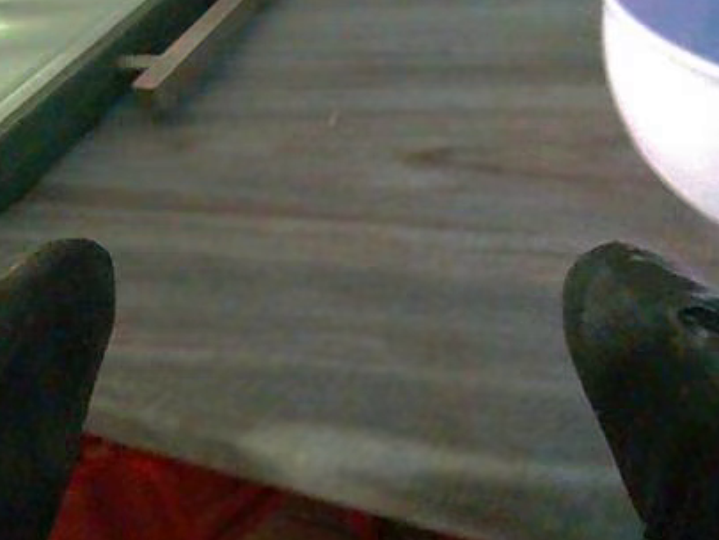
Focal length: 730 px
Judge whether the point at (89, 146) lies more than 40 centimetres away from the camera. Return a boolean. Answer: False
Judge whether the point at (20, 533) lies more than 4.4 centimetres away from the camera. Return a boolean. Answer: True
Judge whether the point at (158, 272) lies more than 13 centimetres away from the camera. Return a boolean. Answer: True
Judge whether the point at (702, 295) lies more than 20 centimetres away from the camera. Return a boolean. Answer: False
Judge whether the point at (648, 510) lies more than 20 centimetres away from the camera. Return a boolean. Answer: False
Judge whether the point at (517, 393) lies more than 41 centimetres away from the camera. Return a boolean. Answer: False
